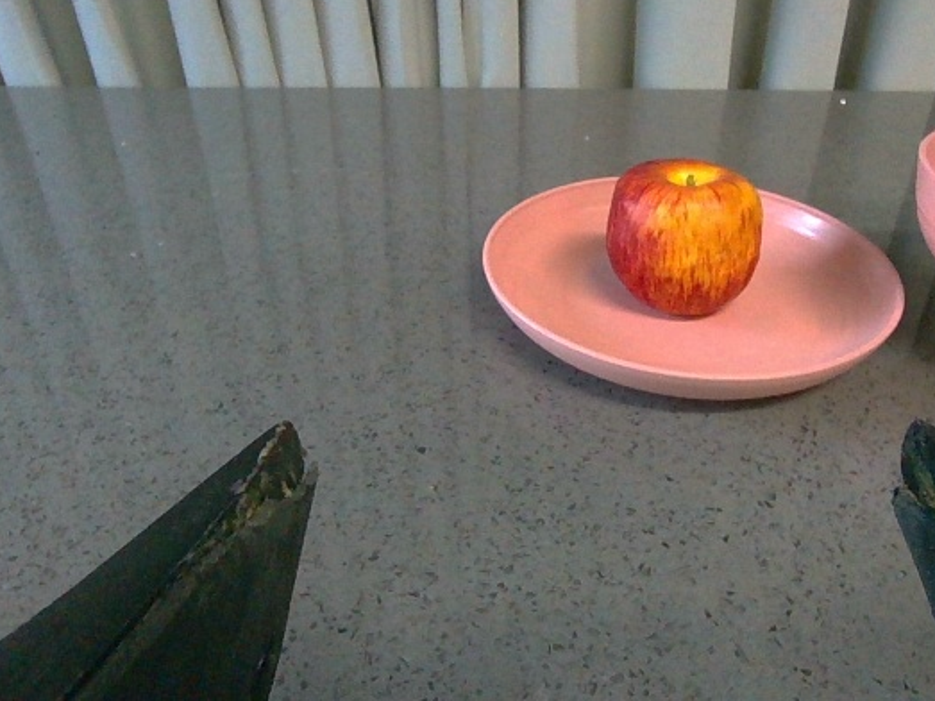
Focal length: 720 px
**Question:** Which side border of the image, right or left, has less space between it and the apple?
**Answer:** right

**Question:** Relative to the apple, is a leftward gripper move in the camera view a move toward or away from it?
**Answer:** away from

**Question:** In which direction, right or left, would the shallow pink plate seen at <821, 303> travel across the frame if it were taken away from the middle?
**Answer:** right

